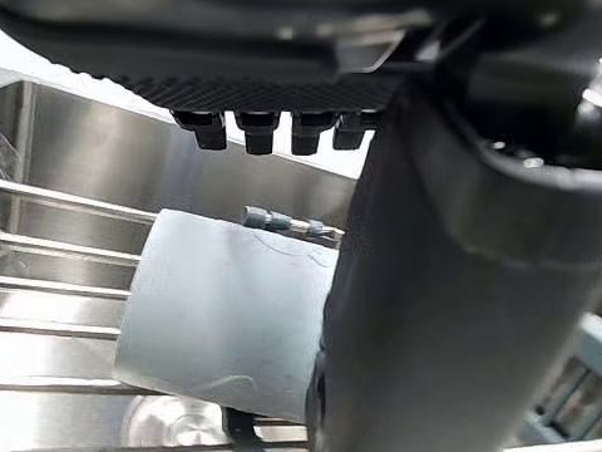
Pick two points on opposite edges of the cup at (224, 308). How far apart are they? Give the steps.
Actual size ≈ 7.2 cm
Edges: (205, 400), (242, 226)
Apparent size = √((242 − 205)² + (400 − 226)²) = 178 px
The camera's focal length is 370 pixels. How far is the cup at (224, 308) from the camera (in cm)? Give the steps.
Distance = focal length × actual size / apparent size = 370 × 7.2 / 178 = 15.0 cm
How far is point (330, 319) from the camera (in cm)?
7.7
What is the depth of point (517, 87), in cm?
4.9
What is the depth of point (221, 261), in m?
0.158
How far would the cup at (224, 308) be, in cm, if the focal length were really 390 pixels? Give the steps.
Distance = focal length × actual size / apparent size = 390 × 7.2 / 178 = 15.8 cm
